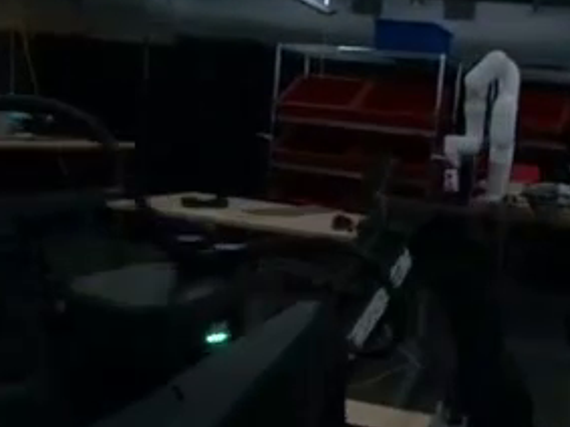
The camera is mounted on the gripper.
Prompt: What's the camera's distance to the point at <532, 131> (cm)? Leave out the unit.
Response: 347.7

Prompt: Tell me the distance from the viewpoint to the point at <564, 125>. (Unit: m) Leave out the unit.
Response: 3.436

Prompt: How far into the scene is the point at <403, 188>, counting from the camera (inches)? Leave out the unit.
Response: 145.2

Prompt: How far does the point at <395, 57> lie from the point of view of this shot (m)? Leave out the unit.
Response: 3.911

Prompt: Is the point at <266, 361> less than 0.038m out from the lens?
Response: No

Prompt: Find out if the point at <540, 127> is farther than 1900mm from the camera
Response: Yes

